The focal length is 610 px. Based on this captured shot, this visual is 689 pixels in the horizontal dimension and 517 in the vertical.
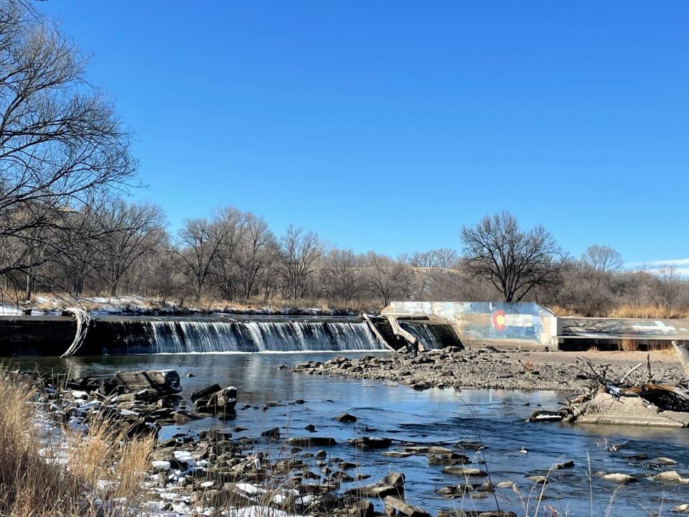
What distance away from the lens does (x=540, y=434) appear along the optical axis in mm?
11328

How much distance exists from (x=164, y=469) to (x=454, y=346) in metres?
24.5

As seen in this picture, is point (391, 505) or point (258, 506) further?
point (391, 505)

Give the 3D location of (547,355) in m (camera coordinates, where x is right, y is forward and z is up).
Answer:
(8.55, 25.78, -4.09)

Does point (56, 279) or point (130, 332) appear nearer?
point (56, 279)

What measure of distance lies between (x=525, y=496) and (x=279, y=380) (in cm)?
1184

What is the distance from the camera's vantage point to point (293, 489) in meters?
6.25

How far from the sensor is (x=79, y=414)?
952cm

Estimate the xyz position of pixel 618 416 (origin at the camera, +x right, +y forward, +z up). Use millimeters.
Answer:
(5428, 12164, -3123)

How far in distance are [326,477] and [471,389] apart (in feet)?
35.2

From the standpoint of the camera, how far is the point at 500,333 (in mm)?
30891

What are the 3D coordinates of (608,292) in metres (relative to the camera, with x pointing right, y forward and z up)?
(25.63, 59.62, -3.31)

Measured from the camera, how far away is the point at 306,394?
1585cm

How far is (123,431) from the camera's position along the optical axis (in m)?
6.92

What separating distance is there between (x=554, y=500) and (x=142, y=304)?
45479 millimetres

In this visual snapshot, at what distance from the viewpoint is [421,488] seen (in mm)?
7699

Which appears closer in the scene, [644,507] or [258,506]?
[258,506]

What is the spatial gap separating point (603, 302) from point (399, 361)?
29.9 metres

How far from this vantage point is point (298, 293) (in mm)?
78375

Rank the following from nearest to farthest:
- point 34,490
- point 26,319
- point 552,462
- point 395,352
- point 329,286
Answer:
point 34,490 < point 552,462 < point 26,319 < point 395,352 < point 329,286

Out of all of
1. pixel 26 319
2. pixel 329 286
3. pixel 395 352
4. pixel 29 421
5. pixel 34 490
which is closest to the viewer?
pixel 34 490

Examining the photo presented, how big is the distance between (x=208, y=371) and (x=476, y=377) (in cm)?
876

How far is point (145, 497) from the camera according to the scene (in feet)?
15.7
